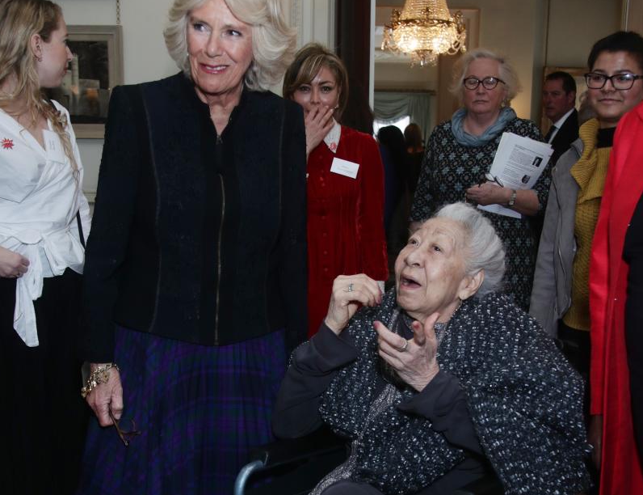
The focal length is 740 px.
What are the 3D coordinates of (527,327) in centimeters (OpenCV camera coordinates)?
(52, 20, 188)

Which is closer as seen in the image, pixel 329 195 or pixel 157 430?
pixel 157 430

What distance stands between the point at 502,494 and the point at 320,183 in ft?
5.25

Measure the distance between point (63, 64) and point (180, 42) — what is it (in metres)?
0.95

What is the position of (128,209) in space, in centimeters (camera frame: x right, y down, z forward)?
(-45, -9, 172)

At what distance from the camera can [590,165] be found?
8.47 ft

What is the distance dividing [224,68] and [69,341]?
128 centimetres

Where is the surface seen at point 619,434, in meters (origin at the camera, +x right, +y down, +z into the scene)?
(0.70, 0.44, 1.76)

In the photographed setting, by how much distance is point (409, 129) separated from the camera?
6736 millimetres

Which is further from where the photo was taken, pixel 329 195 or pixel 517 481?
pixel 329 195

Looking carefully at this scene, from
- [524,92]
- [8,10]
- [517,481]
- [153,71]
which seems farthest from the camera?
[524,92]

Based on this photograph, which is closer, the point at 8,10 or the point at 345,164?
the point at 8,10

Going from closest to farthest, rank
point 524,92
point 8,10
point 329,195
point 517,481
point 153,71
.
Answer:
1. point 517,481
2. point 8,10
3. point 329,195
4. point 153,71
5. point 524,92

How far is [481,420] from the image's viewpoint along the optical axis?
66.3 inches

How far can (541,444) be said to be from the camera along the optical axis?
5.60 ft

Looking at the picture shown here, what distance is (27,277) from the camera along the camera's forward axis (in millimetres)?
2445

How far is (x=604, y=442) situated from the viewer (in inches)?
71.8

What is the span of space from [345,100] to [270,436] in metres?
1.66

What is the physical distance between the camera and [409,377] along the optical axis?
171cm

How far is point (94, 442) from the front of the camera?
1834mm

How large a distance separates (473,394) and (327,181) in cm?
143

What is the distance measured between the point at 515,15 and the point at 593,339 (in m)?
9.13

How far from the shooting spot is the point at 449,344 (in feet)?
6.27
